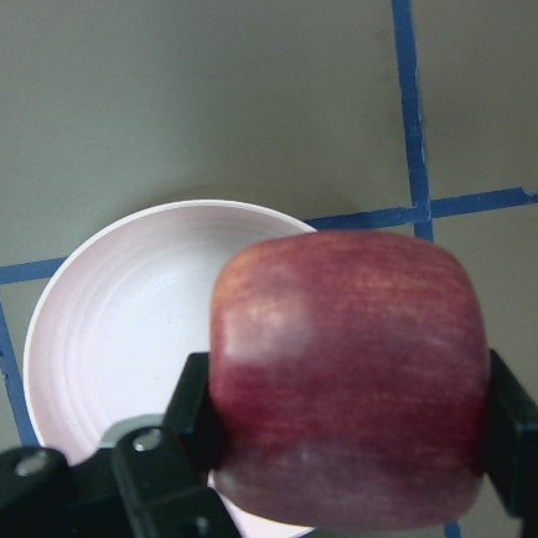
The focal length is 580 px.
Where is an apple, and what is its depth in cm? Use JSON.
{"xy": [348, 351], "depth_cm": 13.0}
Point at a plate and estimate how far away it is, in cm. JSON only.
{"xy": [120, 315], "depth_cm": 31.5}
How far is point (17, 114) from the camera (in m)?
0.30
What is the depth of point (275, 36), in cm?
29.0
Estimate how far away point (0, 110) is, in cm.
29.8
